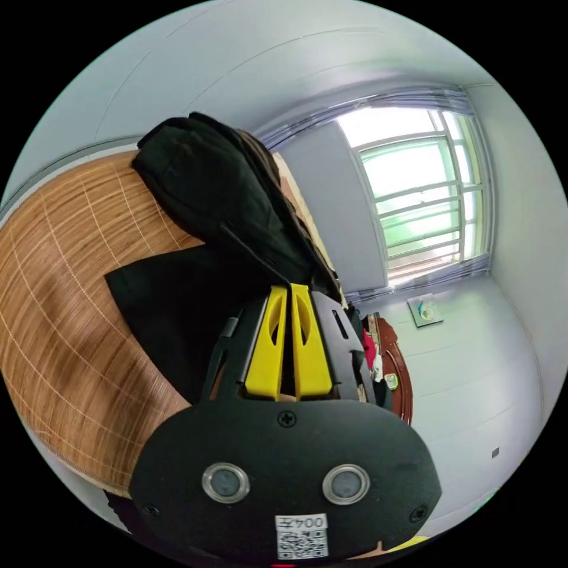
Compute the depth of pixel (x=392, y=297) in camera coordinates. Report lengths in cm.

264.0 cm

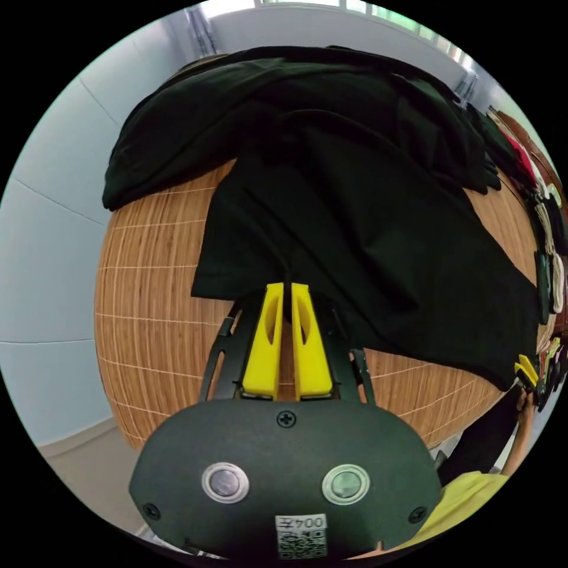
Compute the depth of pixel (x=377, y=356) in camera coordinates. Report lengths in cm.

20.6 cm

